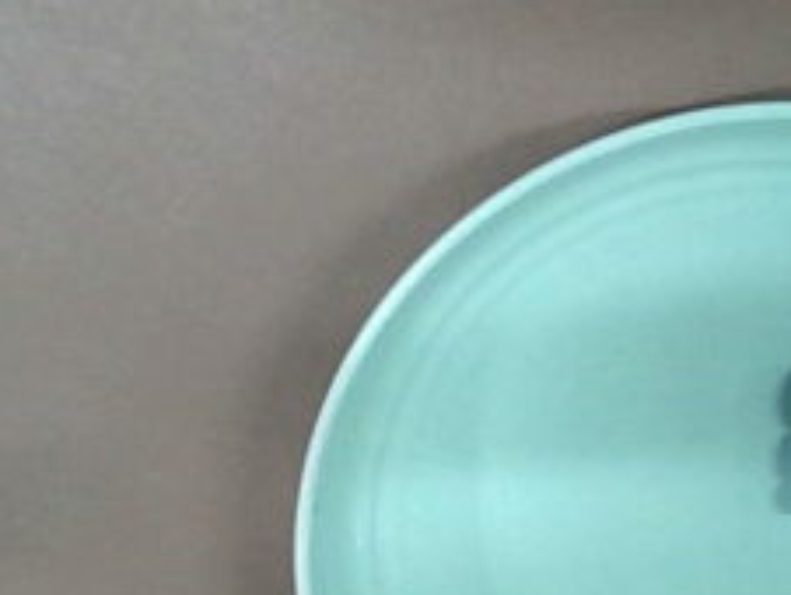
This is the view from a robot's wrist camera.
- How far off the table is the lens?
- It's 29.4 centimetres up.
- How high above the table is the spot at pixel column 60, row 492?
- Its height is 0.0 centimetres.
